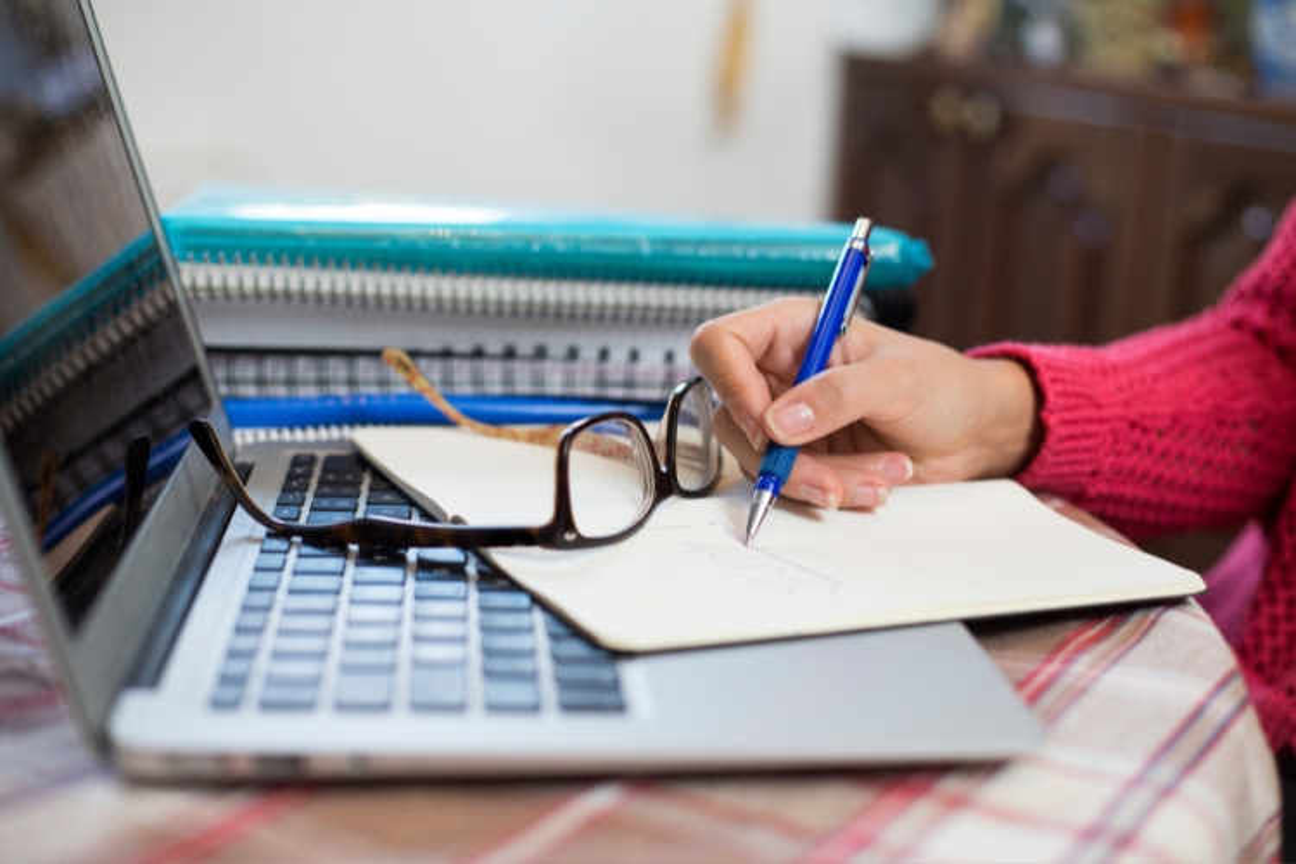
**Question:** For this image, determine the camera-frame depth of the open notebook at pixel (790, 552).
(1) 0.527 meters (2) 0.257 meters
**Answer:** 1

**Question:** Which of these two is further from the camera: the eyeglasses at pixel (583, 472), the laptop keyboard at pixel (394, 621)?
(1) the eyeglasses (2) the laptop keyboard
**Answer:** 1

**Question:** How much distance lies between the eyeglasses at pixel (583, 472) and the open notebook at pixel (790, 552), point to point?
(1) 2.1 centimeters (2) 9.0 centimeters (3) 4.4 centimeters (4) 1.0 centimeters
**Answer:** 2

